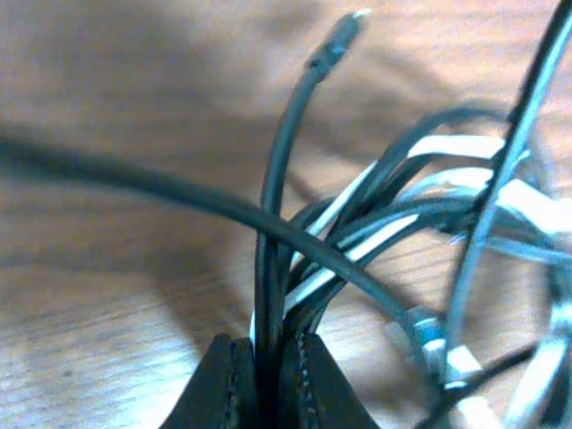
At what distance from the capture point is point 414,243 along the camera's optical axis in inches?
6.27

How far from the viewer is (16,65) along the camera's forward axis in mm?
125

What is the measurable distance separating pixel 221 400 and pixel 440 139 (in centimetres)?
13.4

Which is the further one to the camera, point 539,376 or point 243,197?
point 539,376

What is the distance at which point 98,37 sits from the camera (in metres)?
0.132

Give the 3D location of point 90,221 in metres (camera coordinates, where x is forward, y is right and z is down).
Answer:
(0.129, -0.060, 0.002)

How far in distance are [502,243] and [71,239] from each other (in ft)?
0.494

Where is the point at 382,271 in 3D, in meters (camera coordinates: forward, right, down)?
(0.157, 0.035, 0.020)

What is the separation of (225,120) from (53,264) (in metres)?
0.070

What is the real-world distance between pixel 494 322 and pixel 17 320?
0.548 feet

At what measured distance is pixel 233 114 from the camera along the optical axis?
14.4cm

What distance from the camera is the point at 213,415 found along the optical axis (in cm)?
6.1

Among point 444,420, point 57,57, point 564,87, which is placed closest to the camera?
point 57,57

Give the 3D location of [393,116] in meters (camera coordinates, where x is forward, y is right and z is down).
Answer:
(0.161, 0.040, -0.037)

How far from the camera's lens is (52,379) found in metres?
0.124

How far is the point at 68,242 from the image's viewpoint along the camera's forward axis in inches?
5.01

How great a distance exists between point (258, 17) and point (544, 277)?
151 mm

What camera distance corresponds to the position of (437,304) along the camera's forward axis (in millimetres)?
162

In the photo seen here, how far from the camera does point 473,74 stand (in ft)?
0.568

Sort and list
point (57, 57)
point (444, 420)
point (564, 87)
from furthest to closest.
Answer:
point (564, 87) → point (444, 420) → point (57, 57)

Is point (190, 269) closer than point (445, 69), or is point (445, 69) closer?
point (190, 269)

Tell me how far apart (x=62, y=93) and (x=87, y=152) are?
20mm

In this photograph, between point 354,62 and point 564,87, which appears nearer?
point 354,62
